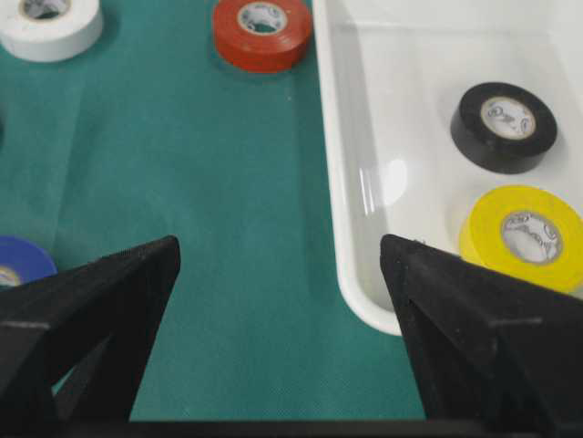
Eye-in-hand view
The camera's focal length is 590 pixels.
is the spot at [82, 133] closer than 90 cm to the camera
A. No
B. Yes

B

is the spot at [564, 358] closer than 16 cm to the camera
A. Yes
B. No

A

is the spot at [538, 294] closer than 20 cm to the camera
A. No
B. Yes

B

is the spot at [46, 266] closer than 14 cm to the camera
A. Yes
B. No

B

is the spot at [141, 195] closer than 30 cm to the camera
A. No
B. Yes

A

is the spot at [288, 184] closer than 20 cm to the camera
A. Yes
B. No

B

